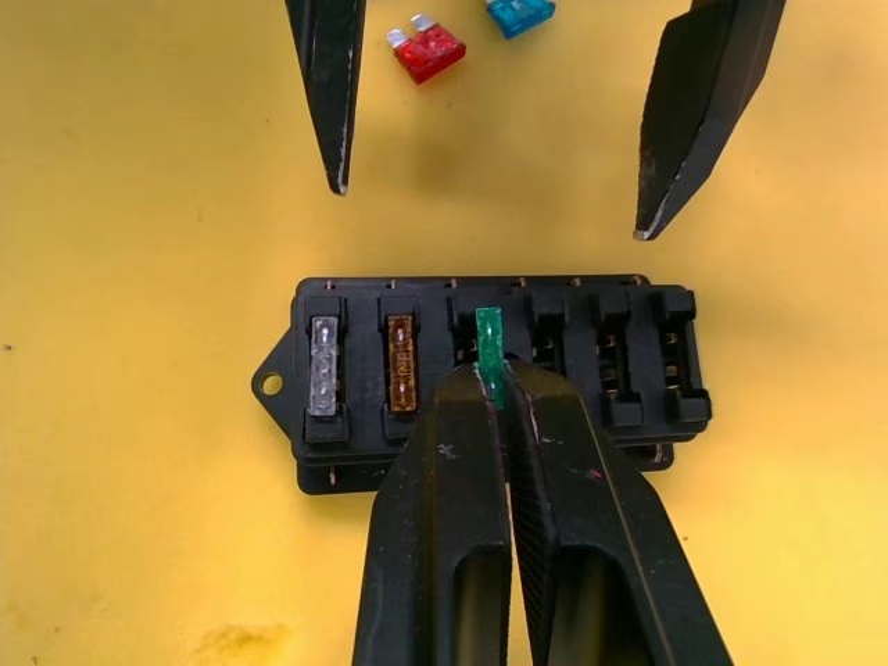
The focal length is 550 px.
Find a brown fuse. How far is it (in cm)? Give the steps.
Pixel: (400, 365)
Edge pixels: (401, 315), (403, 412)
Apparent size = √((403 - 401)² + (412 - 315)²) = 97 px
Actual size ≈ 2.1 cm
Distance = focal length · actual size / apparent size = 550 · 2.1 / 97 = 11.9 cm
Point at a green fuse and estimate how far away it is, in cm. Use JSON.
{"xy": [487, 353], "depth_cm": 10.3}
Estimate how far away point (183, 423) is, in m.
0.127
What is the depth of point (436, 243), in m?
0.147
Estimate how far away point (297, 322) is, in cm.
11.6
